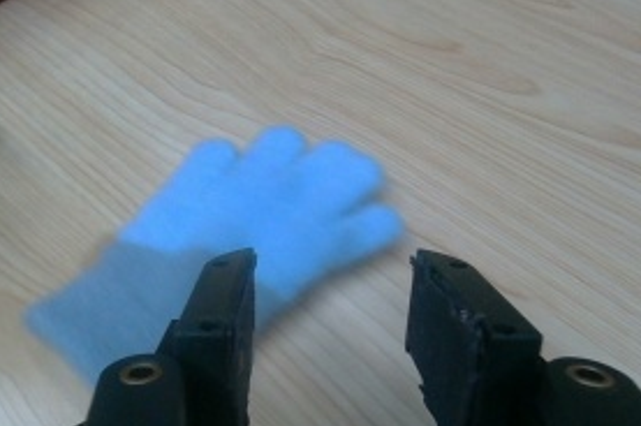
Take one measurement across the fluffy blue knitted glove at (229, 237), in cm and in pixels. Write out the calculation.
Real size ≈ 12.7 cm
Edge pixels: (58, 349), (358, 153)
Size in the image = sqrt((358 - 58)^2 + (349 - 153)^2) = 358 px
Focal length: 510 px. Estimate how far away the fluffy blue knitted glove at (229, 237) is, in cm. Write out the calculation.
Depth = focal length * real size / size in the image = 510 * 12.7 / 358 = 18.1 cm
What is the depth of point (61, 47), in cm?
25.1
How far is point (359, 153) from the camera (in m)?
0.196
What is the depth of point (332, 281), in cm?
18.1
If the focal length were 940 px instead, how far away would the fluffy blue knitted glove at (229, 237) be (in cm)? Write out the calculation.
Depth = focal length * real size / size in the image = 940 * 12.7 / 358 = 33.3 cm
